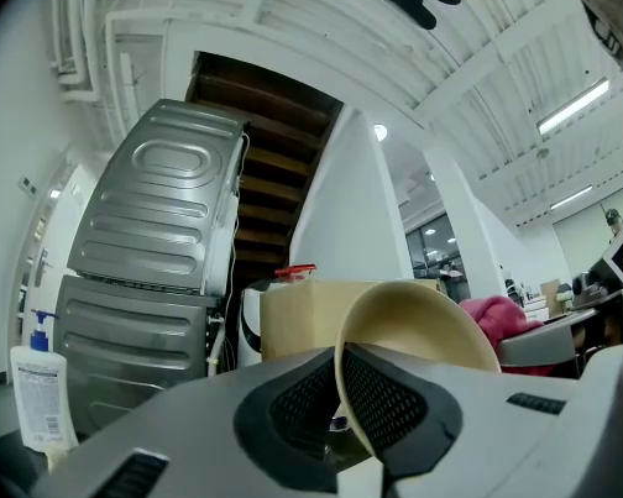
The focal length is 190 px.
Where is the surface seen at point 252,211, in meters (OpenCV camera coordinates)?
(-0.580, -0.360, 1.819)

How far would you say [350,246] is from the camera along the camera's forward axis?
1247 millimetres

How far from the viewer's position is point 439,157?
1.47m

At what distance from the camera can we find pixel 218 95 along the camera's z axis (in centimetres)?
120.7

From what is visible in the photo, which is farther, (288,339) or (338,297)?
(288,339)

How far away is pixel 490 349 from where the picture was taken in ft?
0.31

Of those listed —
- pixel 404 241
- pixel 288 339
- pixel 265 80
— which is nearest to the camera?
pixel 288 339

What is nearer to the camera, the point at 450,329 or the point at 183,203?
the point at 450,329

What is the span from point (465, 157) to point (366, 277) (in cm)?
237.9

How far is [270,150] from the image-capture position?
160.7 centimetres

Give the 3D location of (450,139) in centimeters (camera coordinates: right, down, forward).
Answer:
(161.0, -134.5, 165.1)

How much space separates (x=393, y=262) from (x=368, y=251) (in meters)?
0.21

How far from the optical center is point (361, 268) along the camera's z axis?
1.10 meters

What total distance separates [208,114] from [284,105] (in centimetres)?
87.2

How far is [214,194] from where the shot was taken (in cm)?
63.2

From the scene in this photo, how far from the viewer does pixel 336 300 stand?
1.316 ft

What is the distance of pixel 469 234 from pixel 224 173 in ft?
5.44

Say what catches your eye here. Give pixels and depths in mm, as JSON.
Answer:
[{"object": "bowl", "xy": [409, 326], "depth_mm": 129}]
